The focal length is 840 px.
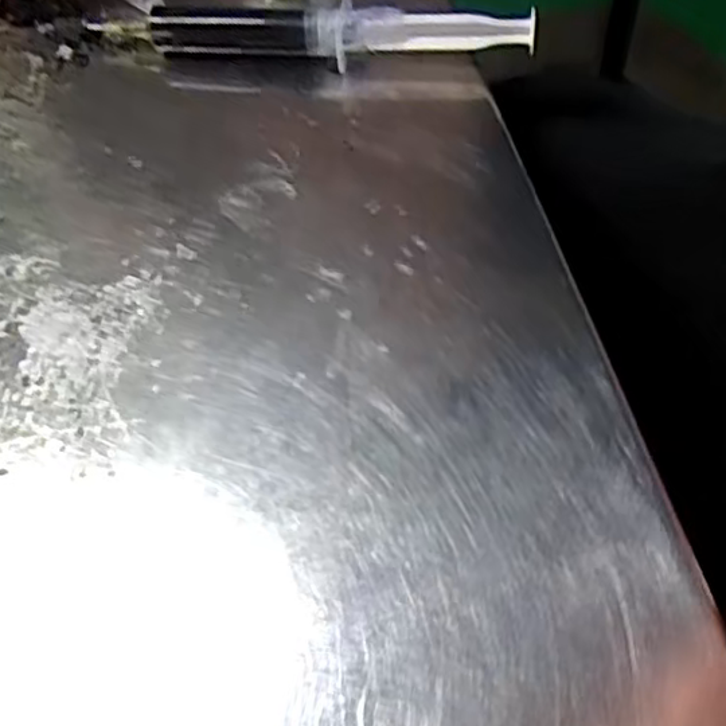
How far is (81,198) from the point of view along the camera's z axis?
31.6 cm

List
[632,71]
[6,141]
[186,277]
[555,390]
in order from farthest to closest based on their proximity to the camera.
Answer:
[632,71] > [6,141] > [186,277] > [555,390]

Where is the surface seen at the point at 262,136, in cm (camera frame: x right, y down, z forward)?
(-3.6, -8.4, 32.5)

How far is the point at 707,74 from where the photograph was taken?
129.0cm

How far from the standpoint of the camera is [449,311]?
0.273 metres

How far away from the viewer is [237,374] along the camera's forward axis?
10.61 inches

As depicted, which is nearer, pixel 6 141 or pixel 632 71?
pixel 6 141

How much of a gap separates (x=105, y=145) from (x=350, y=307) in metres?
0.121

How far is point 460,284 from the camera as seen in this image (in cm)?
27.9

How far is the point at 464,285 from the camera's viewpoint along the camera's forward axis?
27.8 centimetres

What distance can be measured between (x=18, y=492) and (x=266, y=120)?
162 millimetres

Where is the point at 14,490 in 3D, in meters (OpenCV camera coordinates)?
(-0.105, 0.039, 0.261)

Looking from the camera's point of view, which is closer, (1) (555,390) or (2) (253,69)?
(1) (555,390)

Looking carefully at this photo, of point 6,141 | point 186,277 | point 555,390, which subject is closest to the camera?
point 555,390

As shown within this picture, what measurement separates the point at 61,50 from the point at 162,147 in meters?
0.074

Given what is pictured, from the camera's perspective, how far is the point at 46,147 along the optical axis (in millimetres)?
332

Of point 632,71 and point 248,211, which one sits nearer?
point 248,211

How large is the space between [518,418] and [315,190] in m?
0.117

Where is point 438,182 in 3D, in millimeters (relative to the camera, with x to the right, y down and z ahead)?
(28, -64, 304)

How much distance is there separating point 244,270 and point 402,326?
6.0cm

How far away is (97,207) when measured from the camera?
31.3 cm

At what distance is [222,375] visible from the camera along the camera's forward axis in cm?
27.0

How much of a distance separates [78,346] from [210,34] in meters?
0.143
